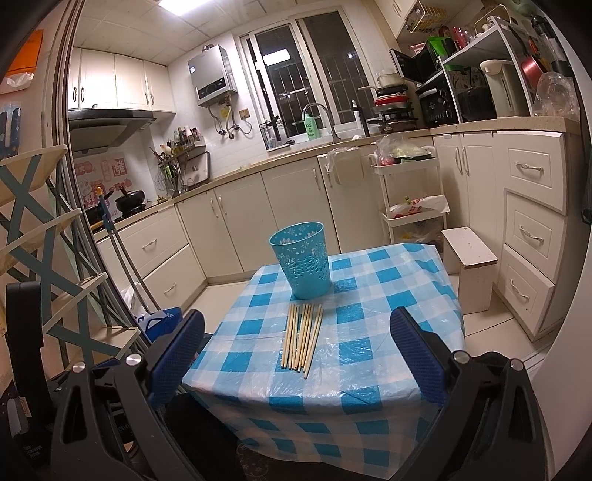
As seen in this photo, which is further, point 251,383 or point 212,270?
point 212,270

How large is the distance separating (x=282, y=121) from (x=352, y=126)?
24.59 inches

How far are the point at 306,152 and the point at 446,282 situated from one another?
1121 millimetres

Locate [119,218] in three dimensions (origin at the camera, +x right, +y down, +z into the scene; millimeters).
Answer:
(-1371, -220, 1344)

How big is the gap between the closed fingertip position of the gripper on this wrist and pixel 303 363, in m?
0.283

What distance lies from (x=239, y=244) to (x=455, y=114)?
1.719 meters

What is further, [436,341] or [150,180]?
[150,180]

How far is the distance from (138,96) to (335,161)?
1781 mm

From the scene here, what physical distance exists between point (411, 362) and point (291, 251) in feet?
1.358

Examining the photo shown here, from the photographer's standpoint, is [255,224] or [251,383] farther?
[255,224]

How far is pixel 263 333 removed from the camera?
0.466 m

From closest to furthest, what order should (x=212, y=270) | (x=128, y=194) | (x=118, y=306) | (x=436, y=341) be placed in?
(x=436, y=341) < (x=118, y=306) < (x=128, y=194) < (x=212, y=270)

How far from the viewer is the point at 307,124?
5.687 ft

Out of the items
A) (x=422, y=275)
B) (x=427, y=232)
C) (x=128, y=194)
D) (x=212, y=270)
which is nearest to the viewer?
(x=422, y=275)

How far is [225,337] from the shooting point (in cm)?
47.5

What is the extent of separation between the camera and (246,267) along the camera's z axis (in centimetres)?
170.3

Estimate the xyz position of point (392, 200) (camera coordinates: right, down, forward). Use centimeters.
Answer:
(58.0, -28.7, 129.1)

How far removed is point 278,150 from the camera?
1850mm

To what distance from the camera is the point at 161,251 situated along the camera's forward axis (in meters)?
1.370

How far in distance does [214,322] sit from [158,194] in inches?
59.34

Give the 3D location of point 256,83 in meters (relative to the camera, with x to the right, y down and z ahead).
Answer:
(-0.381, -1.521, 1.685)

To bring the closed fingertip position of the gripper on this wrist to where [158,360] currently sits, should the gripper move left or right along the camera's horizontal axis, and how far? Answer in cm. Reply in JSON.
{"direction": "left", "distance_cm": 5.6}

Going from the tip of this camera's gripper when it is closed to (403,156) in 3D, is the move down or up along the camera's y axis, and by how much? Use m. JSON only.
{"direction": "up", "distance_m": 0.497}

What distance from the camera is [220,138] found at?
72.86 inches

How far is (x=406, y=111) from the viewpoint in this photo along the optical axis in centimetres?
127.0

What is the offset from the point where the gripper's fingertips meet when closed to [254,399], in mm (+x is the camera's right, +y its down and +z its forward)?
(-73, 211, 179)

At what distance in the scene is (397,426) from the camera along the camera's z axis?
26.4cm
